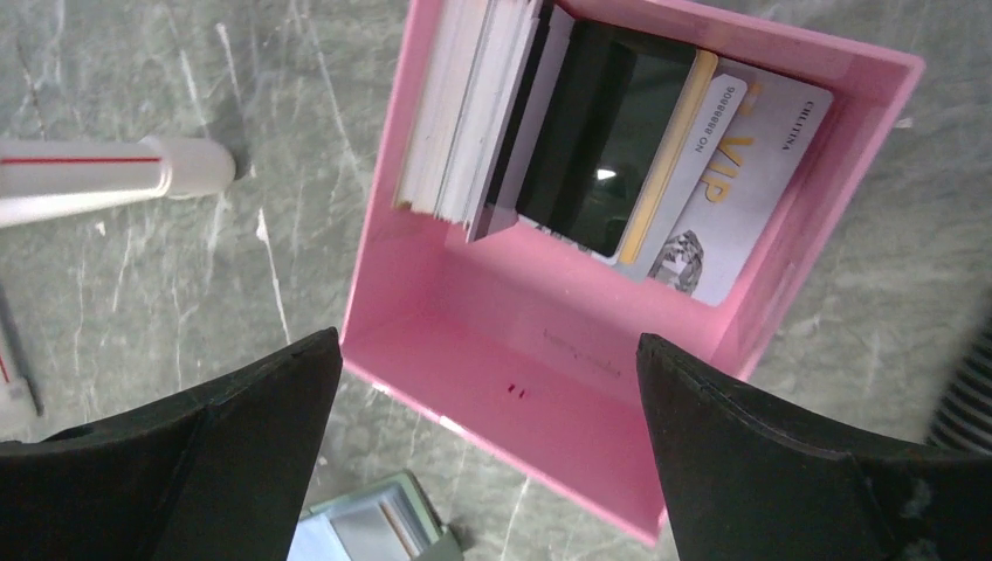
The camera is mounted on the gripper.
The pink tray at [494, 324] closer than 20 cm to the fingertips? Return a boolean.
True
